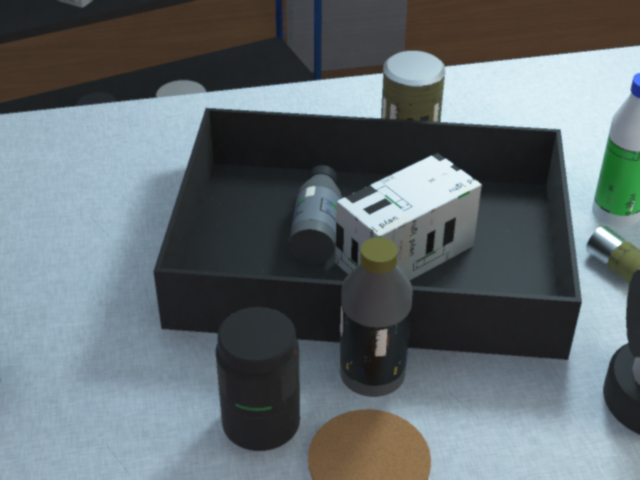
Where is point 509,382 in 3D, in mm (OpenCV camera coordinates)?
(170, 128, 947)

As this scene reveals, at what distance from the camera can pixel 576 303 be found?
920 mm

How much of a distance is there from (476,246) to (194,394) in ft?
1.097

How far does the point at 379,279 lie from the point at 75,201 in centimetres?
42.4

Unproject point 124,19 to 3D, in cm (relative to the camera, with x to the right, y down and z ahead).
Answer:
(-53.7, -60.5, 289.3)

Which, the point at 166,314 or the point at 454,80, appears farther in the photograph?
the point at 454,80

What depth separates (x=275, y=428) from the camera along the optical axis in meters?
0.867

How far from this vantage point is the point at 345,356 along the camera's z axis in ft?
3.019

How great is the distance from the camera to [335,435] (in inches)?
35.32

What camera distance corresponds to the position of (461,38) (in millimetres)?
2824

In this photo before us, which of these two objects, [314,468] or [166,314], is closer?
[314,468]

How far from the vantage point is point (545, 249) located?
107.7 cm

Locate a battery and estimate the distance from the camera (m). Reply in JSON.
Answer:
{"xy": [614, 252], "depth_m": 1.037}

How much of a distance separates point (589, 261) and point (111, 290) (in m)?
0.480

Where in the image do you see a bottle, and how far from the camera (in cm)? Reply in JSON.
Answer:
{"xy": [315, 217], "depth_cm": 104.3}

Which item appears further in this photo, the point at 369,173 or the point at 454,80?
the point at 454,80

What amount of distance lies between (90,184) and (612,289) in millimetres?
565

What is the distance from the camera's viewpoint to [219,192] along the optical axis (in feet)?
3.756

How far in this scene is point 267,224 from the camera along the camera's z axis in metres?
1.105
